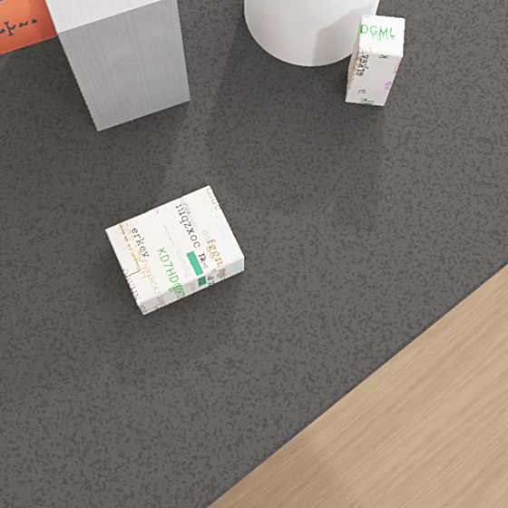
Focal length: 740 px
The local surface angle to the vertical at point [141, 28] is 0°.
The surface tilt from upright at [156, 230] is 90°.
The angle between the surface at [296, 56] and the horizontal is 90°.
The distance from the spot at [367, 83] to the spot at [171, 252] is 0.149 m.
